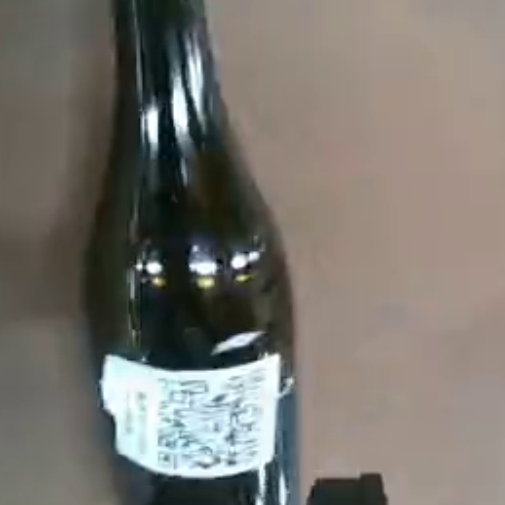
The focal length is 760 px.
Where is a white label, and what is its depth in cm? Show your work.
Location: (186, 424)
Endpoints: (114, 417), (276, 415)
Span in the image = √((276 - 114)² + (417 - 415)²) = 162 px
Actual span ≈ 6.3 cm
Depth = focal length · actual span / span in the image = 760 · 6.3 / 162 = 29.6 cm
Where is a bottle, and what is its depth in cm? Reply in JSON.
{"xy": [186, 271], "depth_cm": 27.4}
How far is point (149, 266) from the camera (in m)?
0.27
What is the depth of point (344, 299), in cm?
39.9
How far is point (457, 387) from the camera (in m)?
0.47
